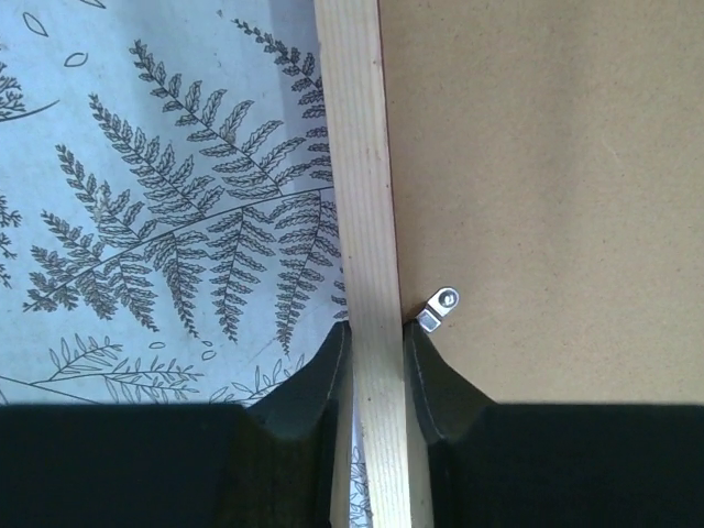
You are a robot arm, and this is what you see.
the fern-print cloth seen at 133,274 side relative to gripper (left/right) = Left
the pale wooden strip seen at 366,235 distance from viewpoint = 130 millimeters
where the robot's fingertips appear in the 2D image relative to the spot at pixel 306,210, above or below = Below
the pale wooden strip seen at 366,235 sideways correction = 4 millimeters to the left
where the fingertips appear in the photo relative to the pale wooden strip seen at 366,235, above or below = Below
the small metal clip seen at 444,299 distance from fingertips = 23 millimeters
